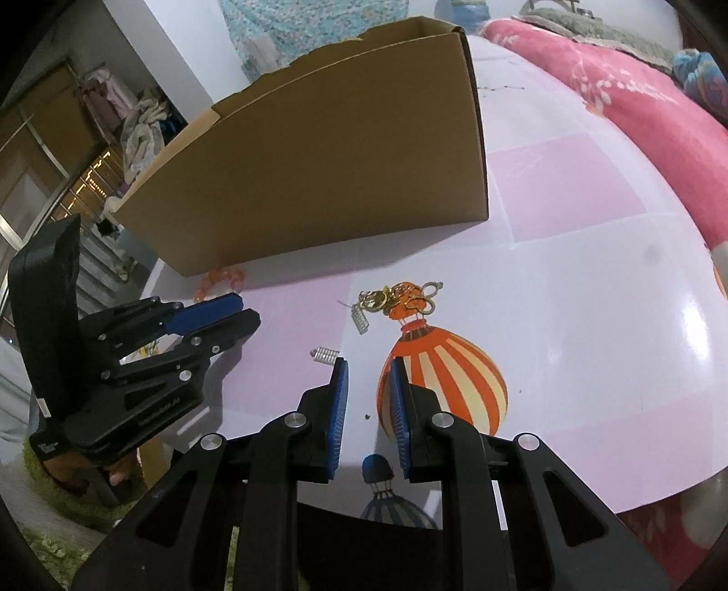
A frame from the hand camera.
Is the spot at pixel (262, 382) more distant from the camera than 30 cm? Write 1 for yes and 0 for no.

0

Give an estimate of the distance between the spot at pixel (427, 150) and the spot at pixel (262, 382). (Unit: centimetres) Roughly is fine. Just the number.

16

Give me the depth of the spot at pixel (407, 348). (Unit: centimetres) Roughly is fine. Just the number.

14

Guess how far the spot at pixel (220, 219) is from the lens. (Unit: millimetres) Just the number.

175

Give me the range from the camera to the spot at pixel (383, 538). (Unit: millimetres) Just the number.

96

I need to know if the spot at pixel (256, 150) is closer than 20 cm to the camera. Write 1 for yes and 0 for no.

1

